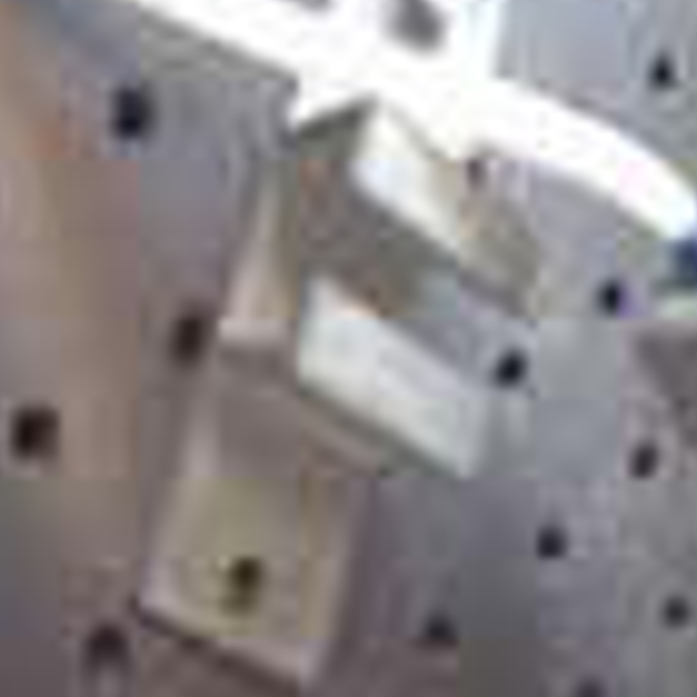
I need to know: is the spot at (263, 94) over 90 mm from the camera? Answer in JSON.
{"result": true}
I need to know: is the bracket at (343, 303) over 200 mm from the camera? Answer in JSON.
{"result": false}
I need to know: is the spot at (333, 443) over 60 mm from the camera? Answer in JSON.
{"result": true}
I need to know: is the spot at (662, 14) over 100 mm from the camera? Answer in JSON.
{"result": true}
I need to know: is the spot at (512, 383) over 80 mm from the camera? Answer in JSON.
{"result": true}
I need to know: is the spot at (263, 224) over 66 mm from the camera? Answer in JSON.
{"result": true}
